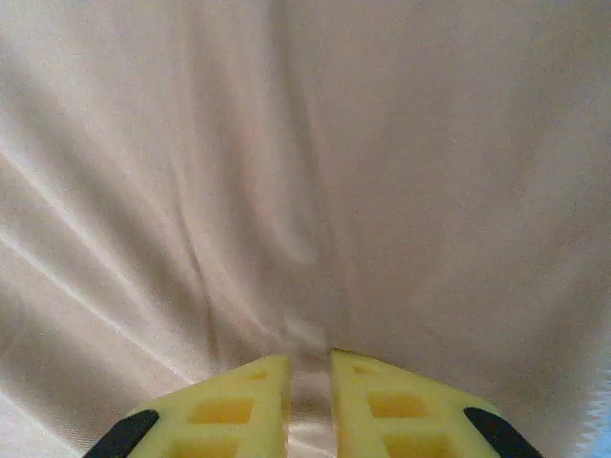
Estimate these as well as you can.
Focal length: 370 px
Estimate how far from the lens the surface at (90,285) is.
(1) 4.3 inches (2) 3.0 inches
(1) 4.3 inches
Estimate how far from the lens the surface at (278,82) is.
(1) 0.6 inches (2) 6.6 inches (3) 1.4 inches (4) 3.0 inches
(4) 3.0 inches
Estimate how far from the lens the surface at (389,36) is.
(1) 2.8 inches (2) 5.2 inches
(1) 2.8 inches
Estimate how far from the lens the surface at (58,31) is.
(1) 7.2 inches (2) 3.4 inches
(2) 3.4 inches
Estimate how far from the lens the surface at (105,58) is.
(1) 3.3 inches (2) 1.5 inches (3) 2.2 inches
(1) 3.3 inches
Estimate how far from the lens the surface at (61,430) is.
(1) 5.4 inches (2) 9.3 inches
(1) 5.4 inches
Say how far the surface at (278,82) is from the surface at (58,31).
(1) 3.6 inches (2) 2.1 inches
(2) 2.1 inches
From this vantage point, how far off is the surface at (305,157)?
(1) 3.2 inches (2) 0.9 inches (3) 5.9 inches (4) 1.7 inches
(1) 3.2 inches
